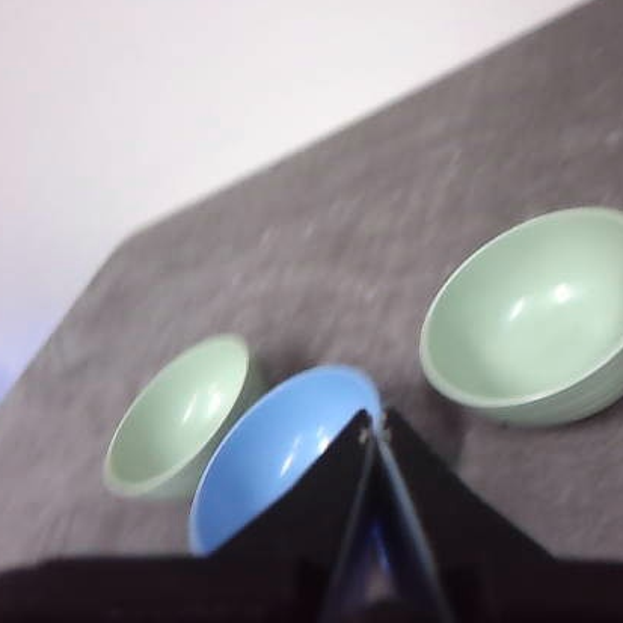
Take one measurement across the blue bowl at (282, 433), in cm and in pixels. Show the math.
Real span ≈ 13.4 cm
Edges: (190, 513), (362, 373)
Span in pixels = √((362 − 190)² + (513 − 373)²) = 222 px
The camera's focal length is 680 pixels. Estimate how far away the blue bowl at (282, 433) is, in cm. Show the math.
Distance = focal length × real span ÷ span in pixels = 680 × 13.4 ÷ 222 = 41.0 cm
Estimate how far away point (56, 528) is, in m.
0.612
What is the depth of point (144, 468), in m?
0.516
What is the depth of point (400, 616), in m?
0.096
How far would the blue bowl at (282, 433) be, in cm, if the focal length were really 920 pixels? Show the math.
Distance = focal length × real span ÷ span in pixels = 920 × 13.4 ÷ 222 = 55.5 cm
